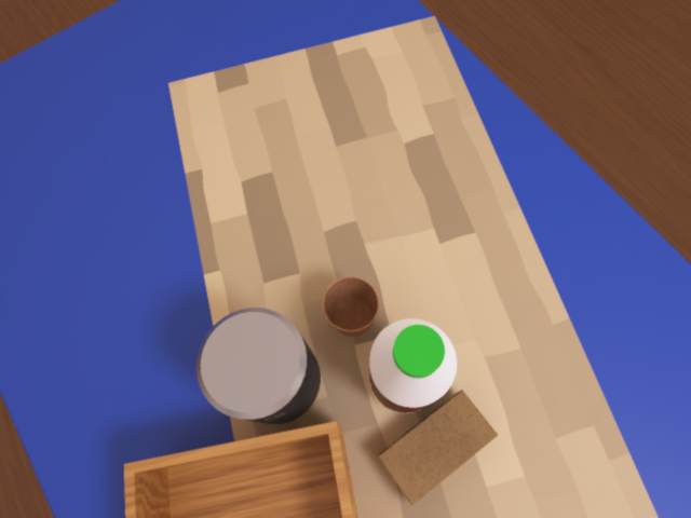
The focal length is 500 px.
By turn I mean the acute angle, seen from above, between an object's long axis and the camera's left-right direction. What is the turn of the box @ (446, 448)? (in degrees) 36 deg
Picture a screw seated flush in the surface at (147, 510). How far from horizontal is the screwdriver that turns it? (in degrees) 0 deg
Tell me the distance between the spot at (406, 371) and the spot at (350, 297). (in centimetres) 17 cm
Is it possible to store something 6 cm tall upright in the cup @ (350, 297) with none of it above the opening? No
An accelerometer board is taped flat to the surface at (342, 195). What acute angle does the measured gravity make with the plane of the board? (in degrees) 90 deg
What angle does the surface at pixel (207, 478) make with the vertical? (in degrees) 90 deg
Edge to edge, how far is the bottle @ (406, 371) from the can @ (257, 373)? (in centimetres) 4 cm
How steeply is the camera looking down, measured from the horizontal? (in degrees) 70 deg
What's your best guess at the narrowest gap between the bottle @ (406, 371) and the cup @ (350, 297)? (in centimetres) 2 cm
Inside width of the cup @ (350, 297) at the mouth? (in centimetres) 4 cm
